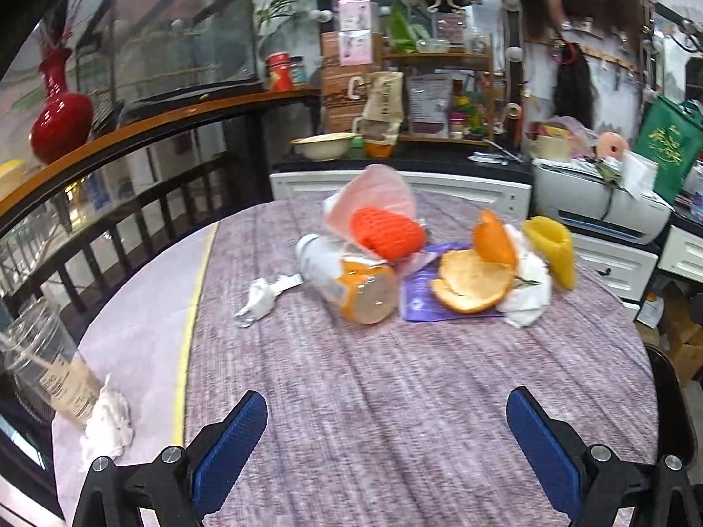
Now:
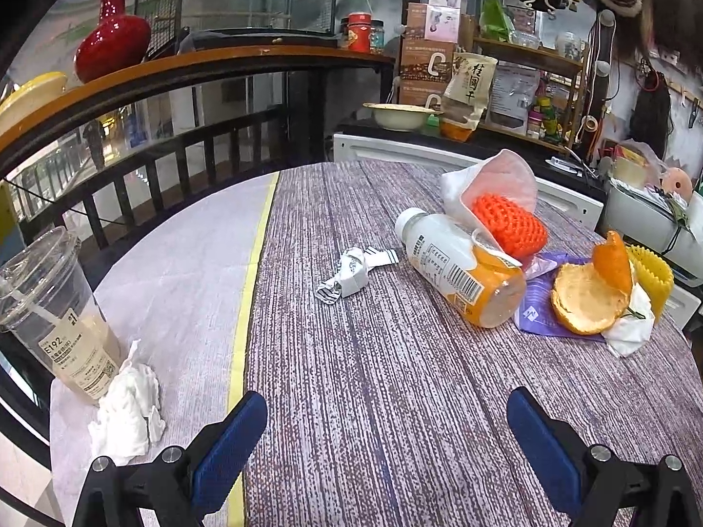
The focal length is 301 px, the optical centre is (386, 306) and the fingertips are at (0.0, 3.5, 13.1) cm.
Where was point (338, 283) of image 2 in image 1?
[249, 310]
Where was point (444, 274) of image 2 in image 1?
[324, 286]
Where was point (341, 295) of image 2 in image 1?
[254, 318]
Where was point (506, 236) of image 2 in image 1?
[374, 242]
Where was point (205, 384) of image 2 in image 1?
[158, 400]
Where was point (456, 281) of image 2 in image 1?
[331, 289]
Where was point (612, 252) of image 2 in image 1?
[483, 230]
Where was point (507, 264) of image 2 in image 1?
[367, 266]
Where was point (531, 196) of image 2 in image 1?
[409, 200]
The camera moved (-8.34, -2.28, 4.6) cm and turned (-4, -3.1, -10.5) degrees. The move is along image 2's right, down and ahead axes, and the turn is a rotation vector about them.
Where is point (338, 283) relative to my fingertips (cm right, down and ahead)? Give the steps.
Same point in image 1: (249, 310)
Lens distortion: too large to triangulate
Depth ≈ 25.2 cm
Right of the camera = (x - centre x) × depth / focal length = (338 - 386) × 25.2 / 301 = -4.0 cm
Down from the camera = (y - centre y) × depth / focal length = (283 - 306) × 25.2 / 301 = -1.9 cm
From the fingertips = (right, down, depth) - fingertips = (-4.0, -1.9, 25.2) - (0.0, 3.5, 13.1) = (-4.0, -5.4, 12.1) cm
Between the fingers? no
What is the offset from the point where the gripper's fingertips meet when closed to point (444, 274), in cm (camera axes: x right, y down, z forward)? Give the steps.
Same point in image 1: (324, 286)
Lens distortion: small
Corrected for the turn = (324, 286) rotated by (4, 3.1, 10.5) degrees = (347, 256)
Parallax in x = 347 - 444 = -97 px
Pixels from centre = 347 - 386 = -39 px
Depth = (focal length × move right - pixels from centre × move ahead) / parallax = (301 × (-8.34) - (-39) × 4.6) / (-97) = (-2510.34 - (-179.4)) / (-97) = -2330.94 / (-97) = 24.0 cm
Right of the camera = (x - centre x) × depth / focal length = (444 - 386) × 24.0 / 301 = 4.6 cm
Down from the camera = (y - centre y) × depth / focal length = (274 - 306) × 24.0 / 301 = -2.6 cm
From the fingertips = (right, down, depth) - fingertips = (4.6, -2.6, 24.0) - (0.0, 3.5, 13.1) = (4.6, -6.1, 10.9) cm
Between the fingers? no
